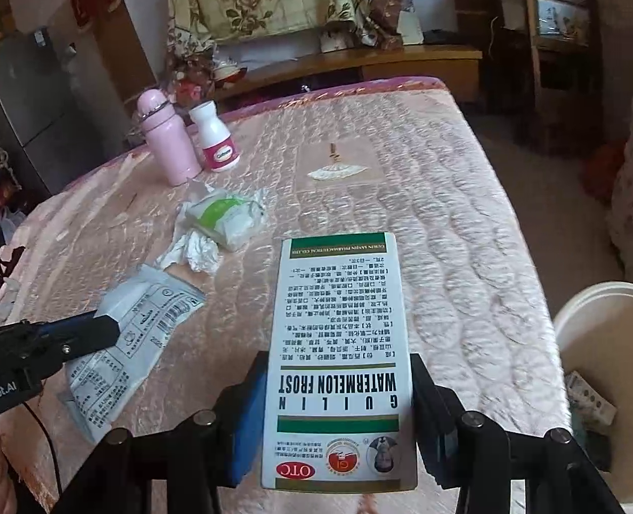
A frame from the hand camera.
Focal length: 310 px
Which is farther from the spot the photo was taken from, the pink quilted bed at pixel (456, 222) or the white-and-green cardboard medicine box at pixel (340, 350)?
pink quilted bed

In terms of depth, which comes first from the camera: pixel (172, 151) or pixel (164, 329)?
pixel (164, 329)

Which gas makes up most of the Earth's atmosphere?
Nitrogen

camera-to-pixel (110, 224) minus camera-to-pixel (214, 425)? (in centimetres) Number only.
39.6

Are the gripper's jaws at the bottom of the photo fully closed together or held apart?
Held apart, around a box

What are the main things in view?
Medicine box, bottles, wrappers, packet, quilted cover, bin, gripper

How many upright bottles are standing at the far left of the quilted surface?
There are two upright bottles.

